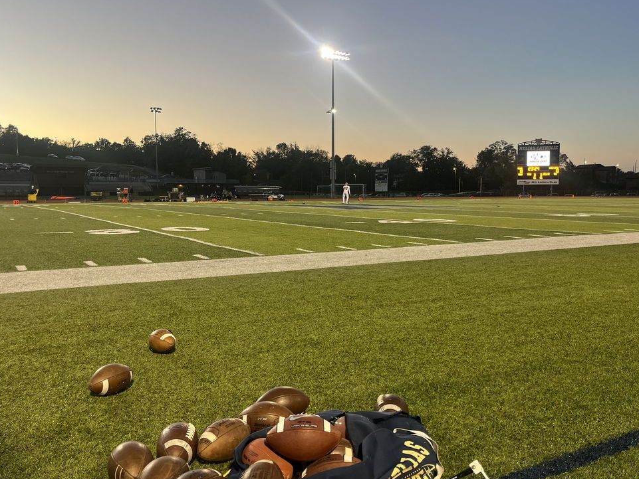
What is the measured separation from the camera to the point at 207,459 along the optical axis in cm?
260

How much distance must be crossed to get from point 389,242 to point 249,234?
4.71 meters

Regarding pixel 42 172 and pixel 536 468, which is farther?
pixel 42 172

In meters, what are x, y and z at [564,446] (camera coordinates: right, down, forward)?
(1.34, 1.13, 2.70)

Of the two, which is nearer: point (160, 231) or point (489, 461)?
point (489, 461)

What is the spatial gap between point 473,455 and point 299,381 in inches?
54.7

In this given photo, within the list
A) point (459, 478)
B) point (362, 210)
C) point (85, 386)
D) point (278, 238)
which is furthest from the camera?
point (362, 210)

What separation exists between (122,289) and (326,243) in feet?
20.5

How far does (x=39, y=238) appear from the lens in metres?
14.0

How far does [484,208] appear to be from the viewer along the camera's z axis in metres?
33.2

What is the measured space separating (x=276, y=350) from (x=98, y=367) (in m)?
1.43

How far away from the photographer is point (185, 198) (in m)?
60.5

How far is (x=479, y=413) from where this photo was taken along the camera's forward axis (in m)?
3.10

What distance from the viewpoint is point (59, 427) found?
9.87 ft

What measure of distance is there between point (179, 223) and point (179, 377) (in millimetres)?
17003

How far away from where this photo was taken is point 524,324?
5.05 m

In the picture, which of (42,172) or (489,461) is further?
(42,172)

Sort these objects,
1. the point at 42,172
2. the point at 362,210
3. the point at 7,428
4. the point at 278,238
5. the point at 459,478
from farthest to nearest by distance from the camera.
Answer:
1. the point at 42,172
2. the point at 362,210
3. the point at 278,238
4. the point at 7,428
5. the point at 459,478

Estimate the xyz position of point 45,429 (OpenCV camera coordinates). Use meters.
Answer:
(-1.62, 1.12, 2.98)

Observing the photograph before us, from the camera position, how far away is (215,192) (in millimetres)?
78055

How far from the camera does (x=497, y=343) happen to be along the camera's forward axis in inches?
175

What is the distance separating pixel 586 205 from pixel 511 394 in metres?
41.0

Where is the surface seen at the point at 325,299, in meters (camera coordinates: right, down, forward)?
(0.08, 0.75, 6.24)
